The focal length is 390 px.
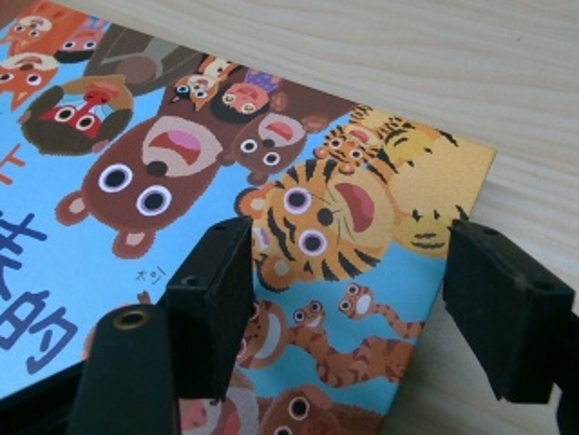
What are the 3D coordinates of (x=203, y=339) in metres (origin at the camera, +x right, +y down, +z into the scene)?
(-0.014, 0.020, 0.067)

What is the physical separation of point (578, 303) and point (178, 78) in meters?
0.164

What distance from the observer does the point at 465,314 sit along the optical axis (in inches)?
3.20

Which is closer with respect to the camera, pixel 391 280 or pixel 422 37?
pixel 391 280

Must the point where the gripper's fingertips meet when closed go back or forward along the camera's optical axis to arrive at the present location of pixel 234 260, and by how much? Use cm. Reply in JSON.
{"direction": "back", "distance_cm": 3.4}

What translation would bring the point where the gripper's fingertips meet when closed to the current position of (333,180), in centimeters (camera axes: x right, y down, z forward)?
(-0.1, -1.8, 1.1)

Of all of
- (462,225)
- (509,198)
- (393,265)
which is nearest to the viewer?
(462,225)

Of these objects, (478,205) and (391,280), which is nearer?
(391,280)

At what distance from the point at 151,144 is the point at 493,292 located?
118 millimetres

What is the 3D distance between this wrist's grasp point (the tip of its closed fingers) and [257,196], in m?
0.030

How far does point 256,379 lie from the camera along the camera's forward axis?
0.098m

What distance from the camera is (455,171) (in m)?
0.119

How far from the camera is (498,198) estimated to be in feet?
0.476

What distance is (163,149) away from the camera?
13.9 centimetres

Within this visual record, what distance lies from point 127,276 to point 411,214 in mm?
85

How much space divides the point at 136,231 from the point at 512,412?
0.408ft

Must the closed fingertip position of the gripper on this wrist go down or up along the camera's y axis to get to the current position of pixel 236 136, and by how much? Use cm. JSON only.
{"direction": "up", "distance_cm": 3.4}

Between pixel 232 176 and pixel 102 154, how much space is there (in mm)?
50

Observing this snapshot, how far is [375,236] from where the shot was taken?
0.367 ft

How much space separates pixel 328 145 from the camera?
130 millimetres

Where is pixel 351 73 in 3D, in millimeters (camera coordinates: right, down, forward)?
(30, -69, 188)

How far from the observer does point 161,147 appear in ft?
0.456

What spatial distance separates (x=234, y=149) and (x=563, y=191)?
0.403 feet

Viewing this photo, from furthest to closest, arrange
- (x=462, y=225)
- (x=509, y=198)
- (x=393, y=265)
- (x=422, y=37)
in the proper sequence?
1. (x=422, y=37)
2. (x=509, y=198)
3. (x=393, y=265)
4. (x=462, y=225)

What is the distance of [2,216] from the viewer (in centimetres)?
13.3

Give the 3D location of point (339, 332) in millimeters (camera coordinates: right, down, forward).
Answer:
(13, 29, 100)
